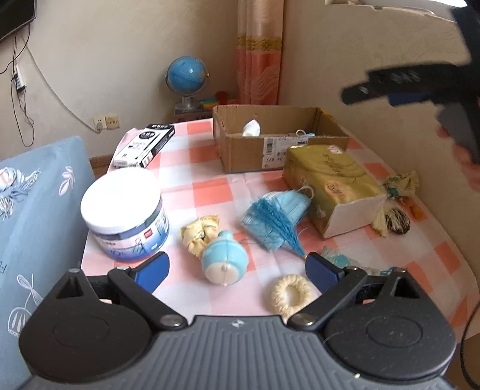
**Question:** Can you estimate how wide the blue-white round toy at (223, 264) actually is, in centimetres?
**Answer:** ~4.7 cm

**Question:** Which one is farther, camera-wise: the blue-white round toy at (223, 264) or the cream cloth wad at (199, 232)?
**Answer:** The cream cloth wad

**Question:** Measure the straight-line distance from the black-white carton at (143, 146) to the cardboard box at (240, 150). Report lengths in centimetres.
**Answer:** ~19.8 cm

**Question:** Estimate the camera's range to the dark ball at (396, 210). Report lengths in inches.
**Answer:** ~11.1 in

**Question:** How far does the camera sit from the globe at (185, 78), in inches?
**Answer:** ~36.7 in

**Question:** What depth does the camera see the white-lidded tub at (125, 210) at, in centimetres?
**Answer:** ~20.6 cm

